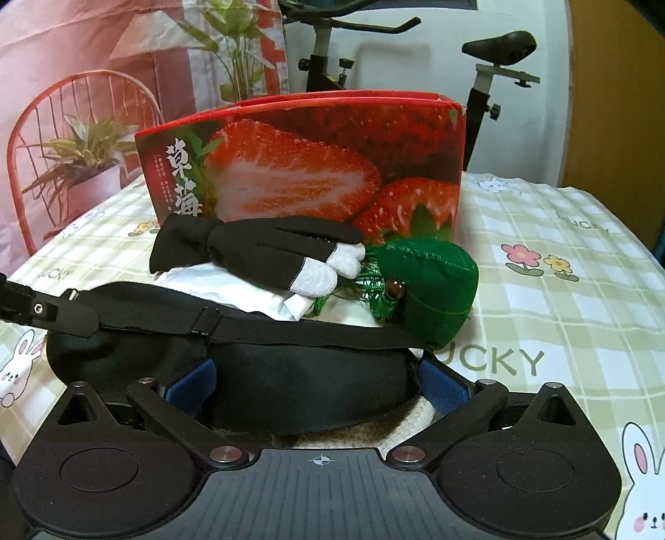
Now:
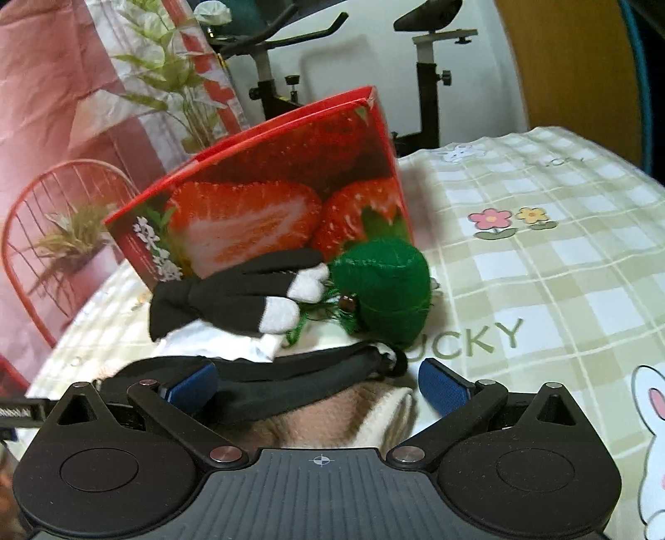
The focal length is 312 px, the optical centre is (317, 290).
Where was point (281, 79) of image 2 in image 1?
[335, 59]
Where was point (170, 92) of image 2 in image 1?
[226, 35]
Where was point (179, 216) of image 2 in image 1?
[224, 150]
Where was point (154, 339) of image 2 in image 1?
[153, 271]
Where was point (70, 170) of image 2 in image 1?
[104, 79]
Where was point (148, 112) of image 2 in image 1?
[198, 48]
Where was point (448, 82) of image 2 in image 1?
[494, 116]
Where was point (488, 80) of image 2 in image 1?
[530, 127]
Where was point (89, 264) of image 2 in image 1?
[92, 179]
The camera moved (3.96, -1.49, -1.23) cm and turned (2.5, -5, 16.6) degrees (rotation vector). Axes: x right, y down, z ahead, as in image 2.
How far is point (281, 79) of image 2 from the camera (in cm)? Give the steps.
Match in image 1: (335, 59)
Lens distortion: too large to triangulate
Estimated depth ≈ 97.4 cm
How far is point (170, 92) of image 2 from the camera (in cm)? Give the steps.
Match in image 1: (226, 35)
Lens distortion: too large to triangulate
Estimated depth ≈ 71.8 cm
